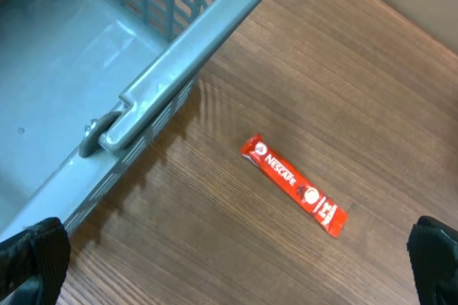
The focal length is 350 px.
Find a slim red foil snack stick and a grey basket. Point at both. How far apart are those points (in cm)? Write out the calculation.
Slim red foil snack stick: pixel (276, 168), depth ≈ 42.0 cm
Grey basket: pixel (68, 17), depth ≈ 40.4 cm
Gap across the image ≈ 30.5 cm
Depth gap = 42.0 - 40.4 = 1.6 cm
Total distance = √(gap across the image² + depth gap²) = √(30.5² + 1.6²) = 30.5 cm
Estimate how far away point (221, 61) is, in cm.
45.5
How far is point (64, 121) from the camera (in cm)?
37.7
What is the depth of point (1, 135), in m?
0.363
